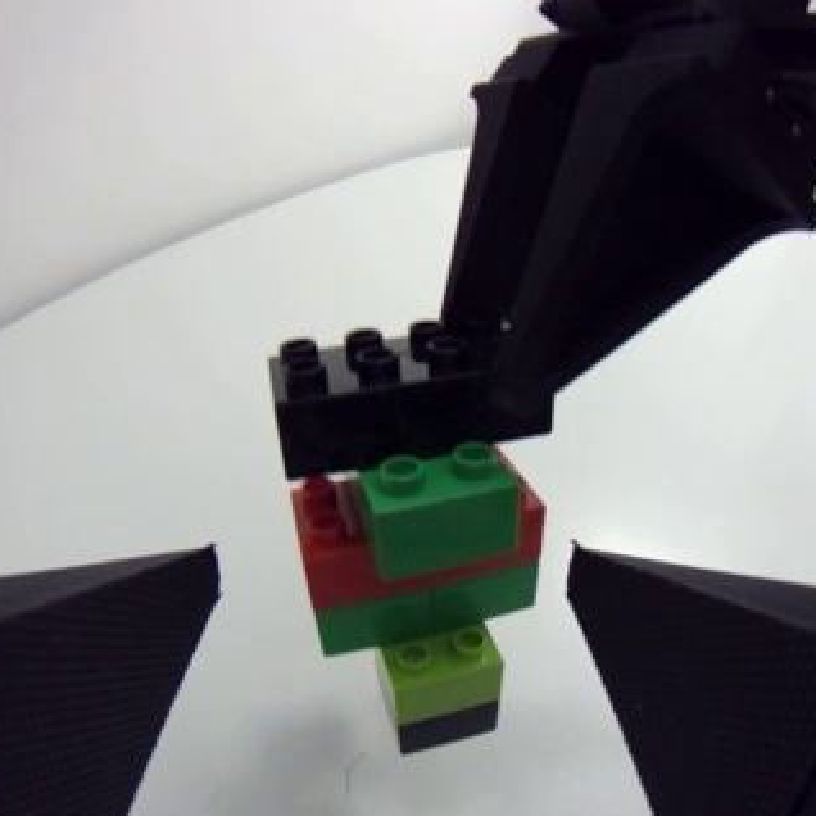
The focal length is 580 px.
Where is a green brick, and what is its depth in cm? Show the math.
Position in the image: (442, 501)
Opposite edges: (364, 524), (520, 491)
Span in the image = √((520 − 364)² + (524 − 491)²) = 159 px
Actual span ≈ 3.3 cm
Depth = focal length × actual span / span in the image = 580 × 3.3 / 159 = 12.0 cm
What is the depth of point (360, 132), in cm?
76.6
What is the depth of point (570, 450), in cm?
36.1
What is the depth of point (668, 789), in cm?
6.0
